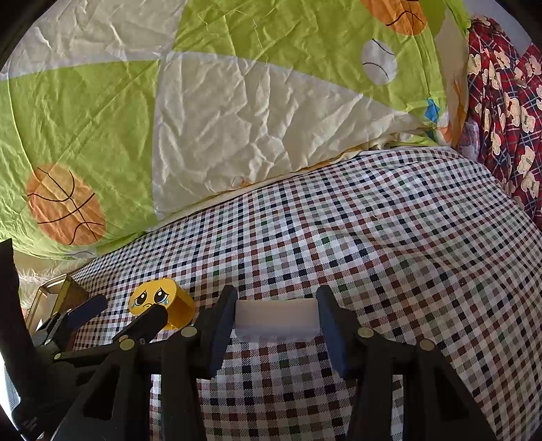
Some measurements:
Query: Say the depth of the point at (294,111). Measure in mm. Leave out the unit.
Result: 229
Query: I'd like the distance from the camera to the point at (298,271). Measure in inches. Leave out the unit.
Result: 7.1
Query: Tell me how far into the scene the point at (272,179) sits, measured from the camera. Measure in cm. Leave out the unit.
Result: 28.2
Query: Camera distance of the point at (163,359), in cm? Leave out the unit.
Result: 5.7
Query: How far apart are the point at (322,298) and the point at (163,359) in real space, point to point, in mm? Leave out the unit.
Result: 81
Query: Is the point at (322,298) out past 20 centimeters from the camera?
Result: No.
